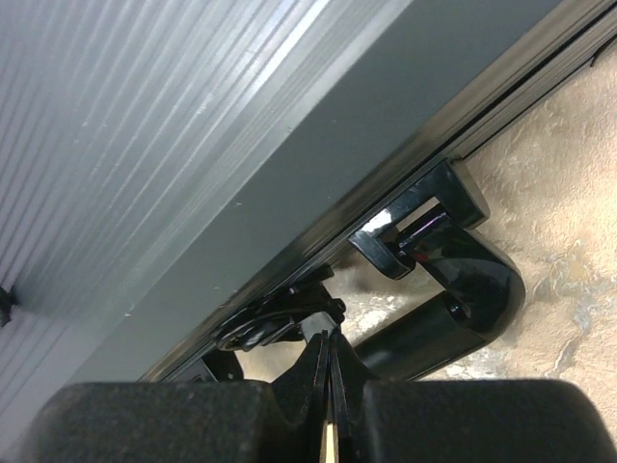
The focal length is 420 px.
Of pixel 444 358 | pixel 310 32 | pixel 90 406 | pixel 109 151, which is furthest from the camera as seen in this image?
pixel 444 358

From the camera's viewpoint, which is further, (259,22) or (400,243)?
(400,243)

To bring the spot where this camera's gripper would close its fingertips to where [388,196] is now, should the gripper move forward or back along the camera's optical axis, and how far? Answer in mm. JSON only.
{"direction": "back", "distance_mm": 39}

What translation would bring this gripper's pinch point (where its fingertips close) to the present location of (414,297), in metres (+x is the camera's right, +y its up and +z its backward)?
(0.036, 0.011, -0.023)

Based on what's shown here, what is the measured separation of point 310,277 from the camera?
145 millimetres

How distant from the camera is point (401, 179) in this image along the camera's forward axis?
97mm

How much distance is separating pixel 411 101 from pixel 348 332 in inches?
5.52

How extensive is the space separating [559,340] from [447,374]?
45 mm

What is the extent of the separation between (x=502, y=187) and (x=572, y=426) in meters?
0.127

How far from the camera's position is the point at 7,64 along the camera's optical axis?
0.117m

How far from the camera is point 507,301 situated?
5.16 inches

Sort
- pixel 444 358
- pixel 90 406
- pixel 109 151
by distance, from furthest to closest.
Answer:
pixel 444 358
pixel 109 151
pixel 90 406

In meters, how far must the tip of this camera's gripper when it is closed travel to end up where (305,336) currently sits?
0.008

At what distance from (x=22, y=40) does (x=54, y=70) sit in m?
0.015

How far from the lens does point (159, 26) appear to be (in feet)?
0.275

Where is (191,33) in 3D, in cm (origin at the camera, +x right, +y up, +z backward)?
(-2.2, 3.7, -7.9)

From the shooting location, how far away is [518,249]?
0.473 feet

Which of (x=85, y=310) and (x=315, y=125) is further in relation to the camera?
(x=85, y=310)

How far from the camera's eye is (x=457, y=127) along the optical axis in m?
0.086

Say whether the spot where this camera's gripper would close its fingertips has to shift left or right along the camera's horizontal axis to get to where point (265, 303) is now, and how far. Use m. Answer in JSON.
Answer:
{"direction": "left", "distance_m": 0.020}

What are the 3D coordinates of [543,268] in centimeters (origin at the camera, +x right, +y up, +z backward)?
(8.2, -1.3, -14.1)

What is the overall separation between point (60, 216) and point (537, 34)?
4.61 inches

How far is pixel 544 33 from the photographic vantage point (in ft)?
0.203

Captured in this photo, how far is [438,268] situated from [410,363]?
4.8 centimetres

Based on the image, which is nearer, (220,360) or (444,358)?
(444,358)

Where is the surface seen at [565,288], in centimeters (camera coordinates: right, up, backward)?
(8.9, -2.0, -13.8)

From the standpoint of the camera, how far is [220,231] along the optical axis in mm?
85
